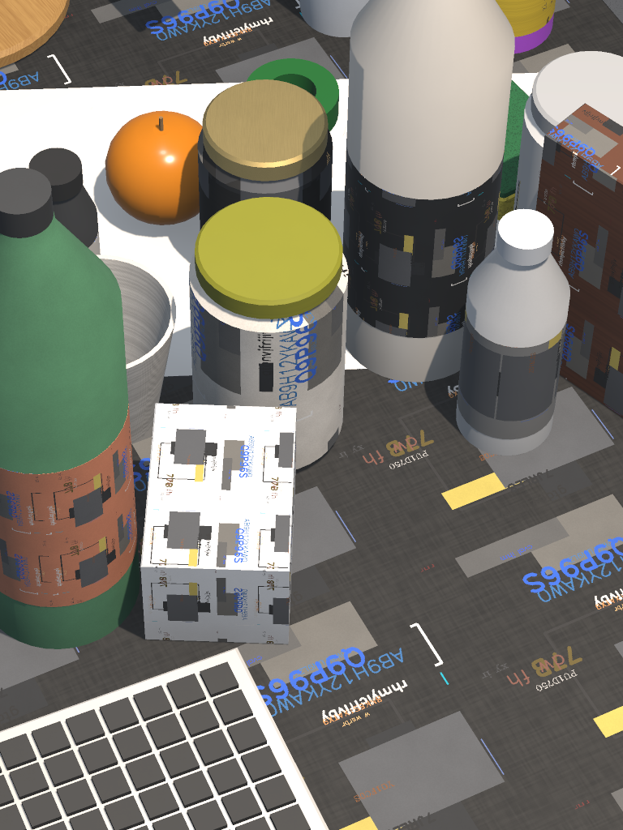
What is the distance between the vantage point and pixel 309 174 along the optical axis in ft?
4.844

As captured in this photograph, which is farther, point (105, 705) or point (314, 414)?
point (314, 414)

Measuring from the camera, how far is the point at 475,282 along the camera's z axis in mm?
1396

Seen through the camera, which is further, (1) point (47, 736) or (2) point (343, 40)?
(2) point (343, 40)

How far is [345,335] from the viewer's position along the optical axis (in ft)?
4.643

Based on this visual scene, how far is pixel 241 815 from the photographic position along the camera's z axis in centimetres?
129.9

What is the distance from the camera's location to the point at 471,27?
1.318 metres

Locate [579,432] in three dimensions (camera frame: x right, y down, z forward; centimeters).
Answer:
(15.7, 1.0, 148.4)

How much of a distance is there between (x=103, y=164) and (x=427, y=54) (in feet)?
1.171

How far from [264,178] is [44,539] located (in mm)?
279

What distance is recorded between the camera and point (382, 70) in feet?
4.365

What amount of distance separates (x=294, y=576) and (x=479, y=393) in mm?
148

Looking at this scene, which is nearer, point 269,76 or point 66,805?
point 66,805

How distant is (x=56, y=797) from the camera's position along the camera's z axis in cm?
130.8

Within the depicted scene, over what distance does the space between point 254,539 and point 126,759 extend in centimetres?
13.3

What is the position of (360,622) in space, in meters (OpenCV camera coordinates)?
(0.027, 0.114, 1.397)

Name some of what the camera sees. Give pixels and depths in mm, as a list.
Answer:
- jar (272,315): 1353 mm

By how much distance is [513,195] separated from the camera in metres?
1.577
